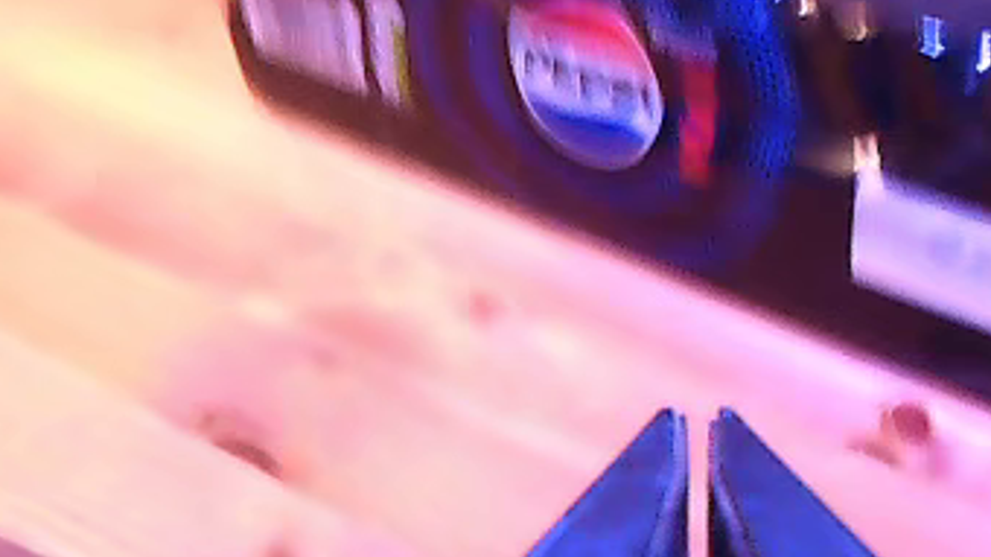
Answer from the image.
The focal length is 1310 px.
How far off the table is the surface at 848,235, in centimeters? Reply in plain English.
Its height is 5.2 centimetres.
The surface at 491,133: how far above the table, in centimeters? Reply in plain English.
Its height is 3.8 centimetres.
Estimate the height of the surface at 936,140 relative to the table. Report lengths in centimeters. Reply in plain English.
Its height is 9.3 centimetres.
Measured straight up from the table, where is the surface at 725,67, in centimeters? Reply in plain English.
It's 9.4 centimetres up.
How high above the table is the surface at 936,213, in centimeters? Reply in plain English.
It's 7.0 centimetres up.
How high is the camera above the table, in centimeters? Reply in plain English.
The camera is at 31.8 centimetres.
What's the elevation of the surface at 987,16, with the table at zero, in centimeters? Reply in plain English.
Its height is 12.1 centimetres.
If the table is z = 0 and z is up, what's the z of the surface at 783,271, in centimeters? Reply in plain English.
Its height is 2.7 centimetres.
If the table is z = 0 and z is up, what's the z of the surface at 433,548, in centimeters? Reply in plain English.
Its height is 0.0 centimetres.
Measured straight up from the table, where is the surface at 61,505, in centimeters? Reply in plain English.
It's 0.0 centimetres up.
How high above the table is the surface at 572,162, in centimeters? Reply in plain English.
Its height is 3.9 centimetres.
